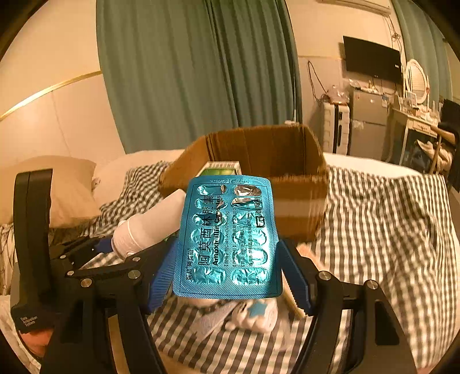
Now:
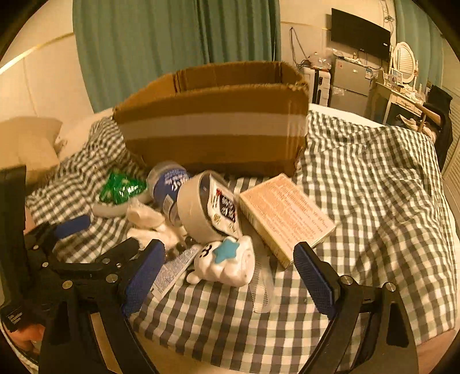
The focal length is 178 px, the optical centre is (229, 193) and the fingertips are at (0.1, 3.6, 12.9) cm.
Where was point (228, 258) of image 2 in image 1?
[259, 314]
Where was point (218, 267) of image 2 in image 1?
[251, 320]
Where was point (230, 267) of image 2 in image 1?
[260, 321]
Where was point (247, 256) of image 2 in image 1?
[272, 312]
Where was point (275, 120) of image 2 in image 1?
[299, 204]
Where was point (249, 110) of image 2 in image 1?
[278, 198]
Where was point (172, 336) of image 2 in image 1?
[210, 366]
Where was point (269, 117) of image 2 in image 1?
[295, 202]
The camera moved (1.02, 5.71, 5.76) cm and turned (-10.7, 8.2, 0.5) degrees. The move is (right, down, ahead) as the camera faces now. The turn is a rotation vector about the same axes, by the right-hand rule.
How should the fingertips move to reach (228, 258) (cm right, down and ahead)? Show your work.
In image 1: (259, 314)
Lens distortion: too large to triangulate
Estimated depth ≈ 15.2 cm
Right of the camera ≈ -0.1 cm
Down from the camera ≈ 5.8 cm
Offset = (right, down, depth) - fingertips = (-0.1, 5.8, 15.2) - (0.1, 3.6, 12.9) = (-0.2, 2.2, 2.3) cm
Is that point where the fingertips would close? no
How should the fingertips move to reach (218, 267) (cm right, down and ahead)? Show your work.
In image 1: (251, 320)
Lens distortion: too large to triangulate
Estimated depth ≈ 14.9 cm
Right of the camera ≈ -1.0 cm
Down from the camera ≈ 6.7 cm
Offset = (right, down, depth) - fingertips = (-1.0, 6.7, 14.9) - (0.1, 3.6, 12.9) = (-1.1, 3.1, 2.0) cm
Is that point where the fingertips would close? no
